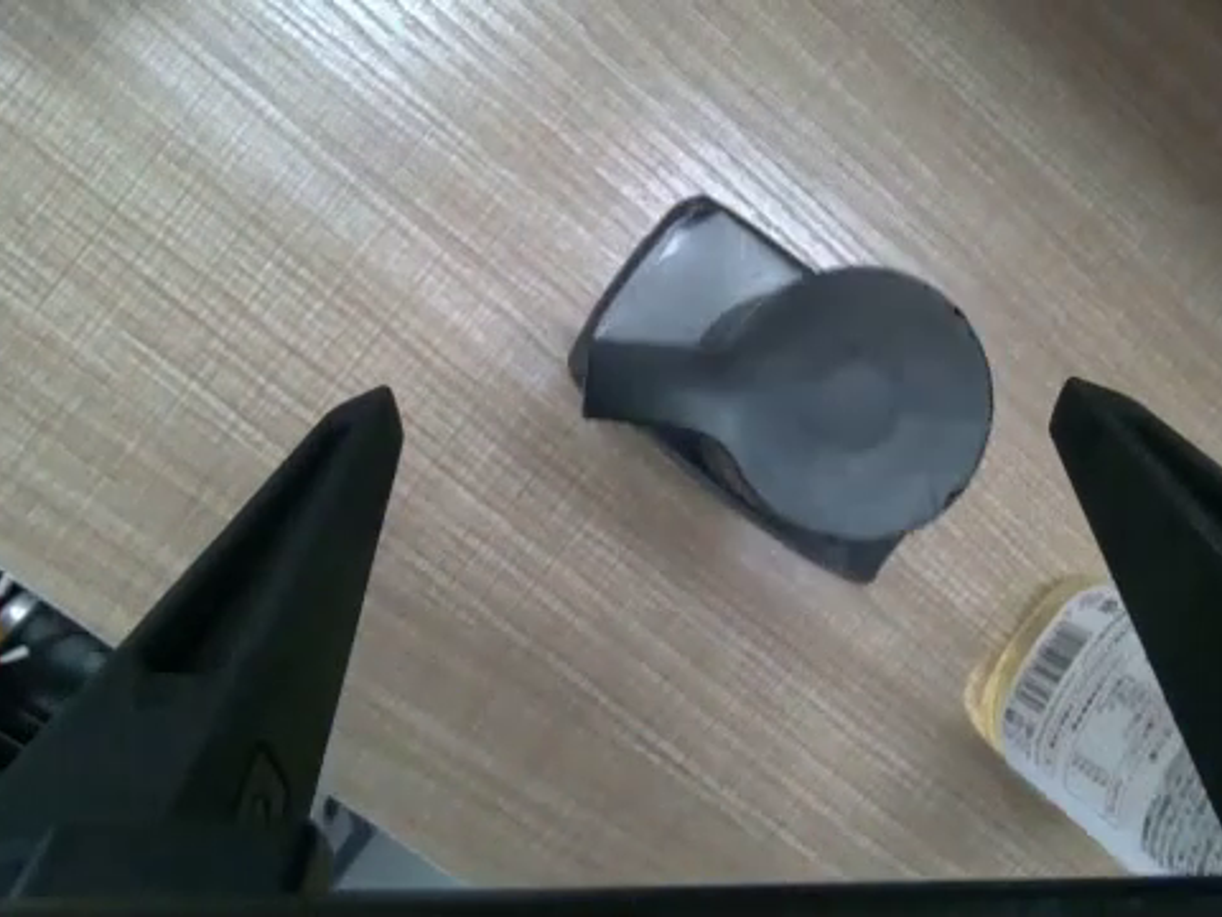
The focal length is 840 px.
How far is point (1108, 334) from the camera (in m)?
0.235
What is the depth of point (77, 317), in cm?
20.9
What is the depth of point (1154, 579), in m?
0.098
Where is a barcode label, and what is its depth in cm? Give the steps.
Pixel: (1070, 638)
Endpoints: (1025, 706), (1075, 626)
Size in pixels = √((1075 − 1025)² + (706 − 626)²) = 94 px
True size ≈ 2.4 cm
Depth = focal length × true size ÷ size in pixels = 840 × 2.4 ÷ 94 = 21.4 cm
